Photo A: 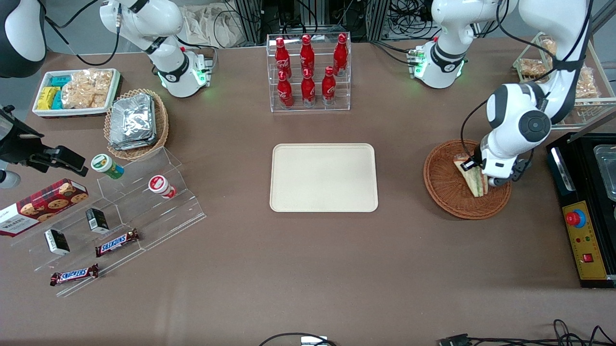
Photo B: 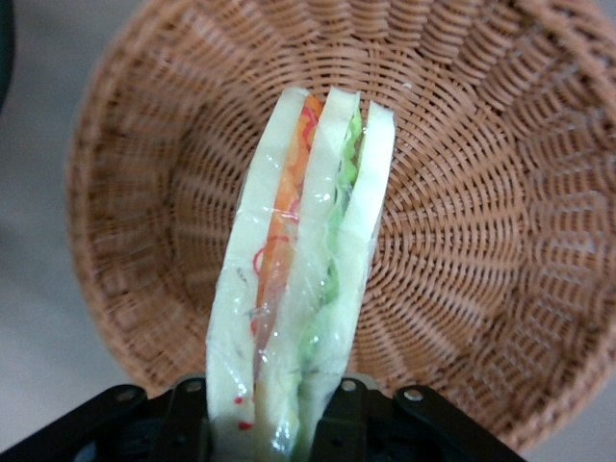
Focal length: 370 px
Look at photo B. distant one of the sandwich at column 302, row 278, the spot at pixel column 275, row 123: The spot at pixel column 275, row 123.
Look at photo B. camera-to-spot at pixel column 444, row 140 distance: 20.4 centimetres.
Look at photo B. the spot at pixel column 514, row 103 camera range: 18.5 centimetres.
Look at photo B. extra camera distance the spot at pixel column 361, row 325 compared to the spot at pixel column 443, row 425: 15.3 centimetres.
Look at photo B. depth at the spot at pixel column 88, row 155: 19.2 centimetres.
